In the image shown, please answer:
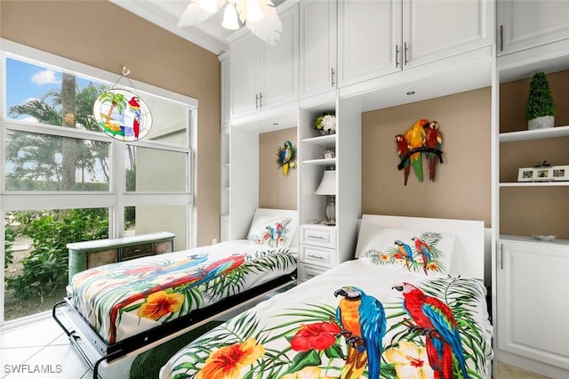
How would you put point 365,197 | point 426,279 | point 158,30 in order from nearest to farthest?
point 426,279, point 365,197, point 158,30

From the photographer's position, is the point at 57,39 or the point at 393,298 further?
the point at 57,39

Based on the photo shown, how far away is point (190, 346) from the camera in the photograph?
1154 mm

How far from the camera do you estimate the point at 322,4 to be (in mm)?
2393

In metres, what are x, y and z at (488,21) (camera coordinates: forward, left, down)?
(1.65, -1.29, -1.06)

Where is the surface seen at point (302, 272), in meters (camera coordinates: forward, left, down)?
(2.54, -0.18, 0.81)

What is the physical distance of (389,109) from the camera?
2.49 m

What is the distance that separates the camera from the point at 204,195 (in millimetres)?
3721

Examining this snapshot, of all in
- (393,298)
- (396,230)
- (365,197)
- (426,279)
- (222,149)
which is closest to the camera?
(393,298)

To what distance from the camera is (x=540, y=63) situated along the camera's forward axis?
1.71 metres

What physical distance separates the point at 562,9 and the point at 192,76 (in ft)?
11.7

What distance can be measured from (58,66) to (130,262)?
78.1 inches

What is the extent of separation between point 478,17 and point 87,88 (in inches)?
138

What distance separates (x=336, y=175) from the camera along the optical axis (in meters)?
2.33

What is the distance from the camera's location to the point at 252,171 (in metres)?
3.50

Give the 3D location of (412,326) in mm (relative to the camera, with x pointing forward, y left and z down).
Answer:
(1166, -571, 614)

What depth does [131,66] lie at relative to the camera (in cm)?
298

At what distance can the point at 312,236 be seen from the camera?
2490mm

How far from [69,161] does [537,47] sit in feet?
13.1

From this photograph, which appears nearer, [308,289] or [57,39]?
[308,289]

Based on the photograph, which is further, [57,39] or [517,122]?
[57,39]

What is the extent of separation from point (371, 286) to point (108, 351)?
1.55 metres

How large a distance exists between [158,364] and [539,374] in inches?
102
